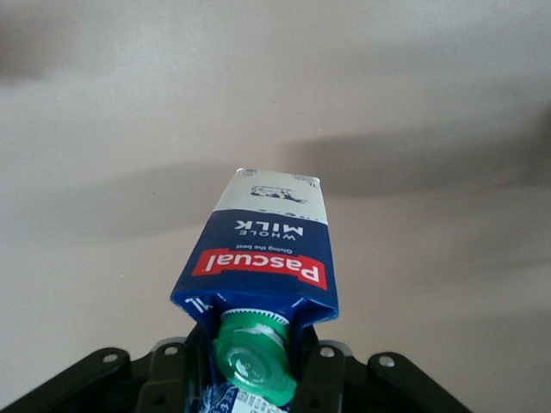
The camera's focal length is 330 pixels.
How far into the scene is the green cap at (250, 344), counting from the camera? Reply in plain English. The green cap at (250, 344) has a depth from the camera of 4.6 inches.
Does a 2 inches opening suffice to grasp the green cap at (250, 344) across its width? yes
